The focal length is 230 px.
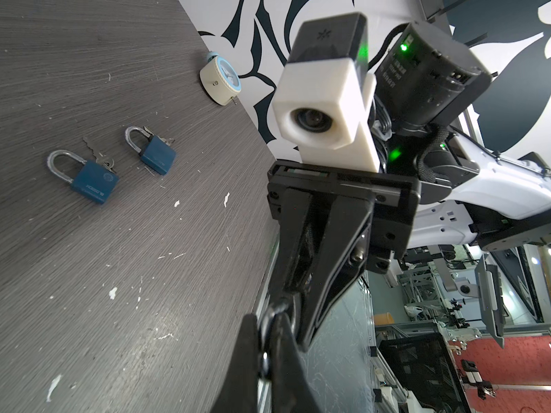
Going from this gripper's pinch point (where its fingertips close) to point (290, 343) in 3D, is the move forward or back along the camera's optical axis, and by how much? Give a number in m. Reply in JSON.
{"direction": "back", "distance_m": 0.018}

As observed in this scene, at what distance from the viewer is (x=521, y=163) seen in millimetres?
308

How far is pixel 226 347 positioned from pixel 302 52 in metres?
0.352

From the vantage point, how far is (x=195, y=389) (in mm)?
279

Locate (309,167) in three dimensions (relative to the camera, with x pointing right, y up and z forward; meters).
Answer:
(0.024, 0.027, 0.168)

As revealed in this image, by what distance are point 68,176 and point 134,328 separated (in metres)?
0.165

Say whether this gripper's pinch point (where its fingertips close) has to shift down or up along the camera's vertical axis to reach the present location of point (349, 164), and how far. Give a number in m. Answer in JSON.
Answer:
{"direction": "up", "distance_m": 0.073}

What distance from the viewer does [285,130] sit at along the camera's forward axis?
0.358 feet

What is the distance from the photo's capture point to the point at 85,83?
274mm

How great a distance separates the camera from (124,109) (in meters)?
0.310

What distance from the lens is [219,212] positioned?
0.407m

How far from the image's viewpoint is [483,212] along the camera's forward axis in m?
0.344

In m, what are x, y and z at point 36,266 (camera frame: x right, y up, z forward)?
(-0.210, -0.049, 0.192)

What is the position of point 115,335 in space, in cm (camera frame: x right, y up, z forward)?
(-16.1, -12.0, 22.7)

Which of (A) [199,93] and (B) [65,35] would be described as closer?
(B) [65,35]

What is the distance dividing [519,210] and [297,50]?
37.4 centimetres

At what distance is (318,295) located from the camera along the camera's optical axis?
12.4 centimetres

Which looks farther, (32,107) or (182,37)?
(182,37)

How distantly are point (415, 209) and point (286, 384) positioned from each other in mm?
122

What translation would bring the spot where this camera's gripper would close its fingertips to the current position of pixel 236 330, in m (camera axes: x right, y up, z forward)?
(-0.054, -0.129, 0.263)

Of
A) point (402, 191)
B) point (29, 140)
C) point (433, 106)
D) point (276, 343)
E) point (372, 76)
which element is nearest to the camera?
point (276, 343)

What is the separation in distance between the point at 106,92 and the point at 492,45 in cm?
73.2

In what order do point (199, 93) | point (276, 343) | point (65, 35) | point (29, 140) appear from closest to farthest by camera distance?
1. point (276, 343)
2. point (29, 140)
3. point (65, 35)
4. point (199, 93)

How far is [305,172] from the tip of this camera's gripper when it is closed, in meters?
0.101

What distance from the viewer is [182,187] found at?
0.354 m

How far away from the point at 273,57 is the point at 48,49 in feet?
1.569

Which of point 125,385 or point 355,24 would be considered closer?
point 355,24
